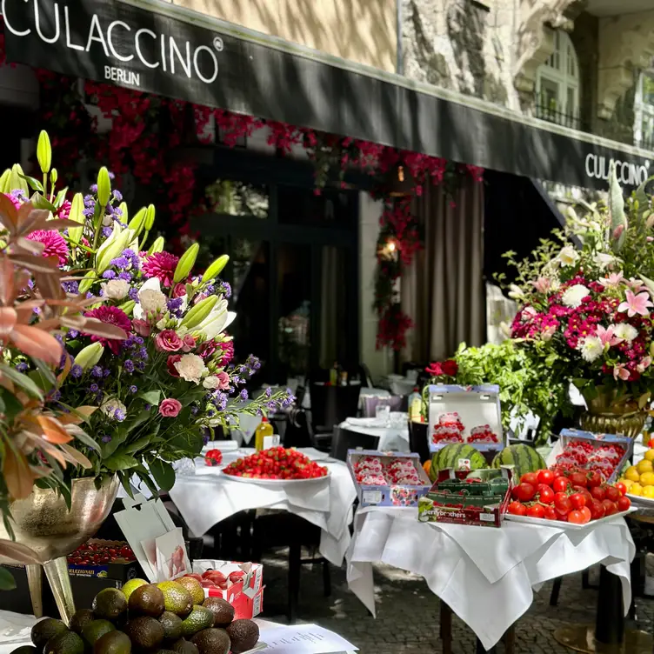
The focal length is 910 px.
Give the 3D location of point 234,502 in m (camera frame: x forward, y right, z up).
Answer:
(4.28, -0.43, -0.82)

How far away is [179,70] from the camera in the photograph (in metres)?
3.22

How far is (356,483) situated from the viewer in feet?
11.8

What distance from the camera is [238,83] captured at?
3434 millimetres

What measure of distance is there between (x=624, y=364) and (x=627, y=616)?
1523 mm

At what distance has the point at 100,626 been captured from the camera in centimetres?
156

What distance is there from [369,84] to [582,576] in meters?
3.11

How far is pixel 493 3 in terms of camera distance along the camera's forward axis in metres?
7.28

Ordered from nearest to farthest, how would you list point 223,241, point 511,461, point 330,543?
point 511,461, point 330,543, point 223,241

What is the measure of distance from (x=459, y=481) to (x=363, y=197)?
7741 mm

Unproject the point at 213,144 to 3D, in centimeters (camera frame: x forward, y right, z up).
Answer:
(849, -106, 170)

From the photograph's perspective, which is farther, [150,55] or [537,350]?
[537,350]

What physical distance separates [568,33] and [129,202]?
4.64 metres

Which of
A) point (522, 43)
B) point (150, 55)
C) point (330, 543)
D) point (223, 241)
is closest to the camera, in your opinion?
point (150, 55)

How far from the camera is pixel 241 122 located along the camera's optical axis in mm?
7086

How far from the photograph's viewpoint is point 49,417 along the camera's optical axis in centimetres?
105

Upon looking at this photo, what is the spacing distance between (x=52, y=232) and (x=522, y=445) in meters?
2.74

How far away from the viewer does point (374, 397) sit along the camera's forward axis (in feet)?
24.0

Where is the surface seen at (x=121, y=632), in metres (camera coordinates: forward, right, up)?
(1.53, -0.35, -0.51)

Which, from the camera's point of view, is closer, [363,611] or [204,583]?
[204,583]

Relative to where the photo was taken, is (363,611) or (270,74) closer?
(270,74)

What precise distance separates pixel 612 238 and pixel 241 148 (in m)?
5.60

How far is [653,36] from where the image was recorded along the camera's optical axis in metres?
9.69
